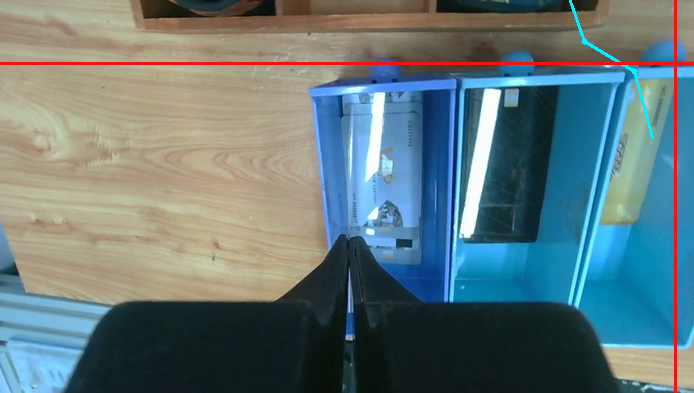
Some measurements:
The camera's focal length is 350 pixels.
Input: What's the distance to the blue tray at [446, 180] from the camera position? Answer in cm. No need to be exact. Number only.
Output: 21
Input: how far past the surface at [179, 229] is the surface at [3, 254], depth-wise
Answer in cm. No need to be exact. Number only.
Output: 5
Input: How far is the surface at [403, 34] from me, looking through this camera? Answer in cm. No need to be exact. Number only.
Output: 24
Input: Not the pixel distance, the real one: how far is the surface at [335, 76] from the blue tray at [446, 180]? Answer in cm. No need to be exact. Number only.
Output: 11
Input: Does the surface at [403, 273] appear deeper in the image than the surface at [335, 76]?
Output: Yes
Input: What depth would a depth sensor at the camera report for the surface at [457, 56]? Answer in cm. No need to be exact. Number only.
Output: 24
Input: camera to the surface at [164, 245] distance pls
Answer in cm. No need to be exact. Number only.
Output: 32
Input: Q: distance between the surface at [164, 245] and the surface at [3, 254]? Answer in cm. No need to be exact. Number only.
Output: 20
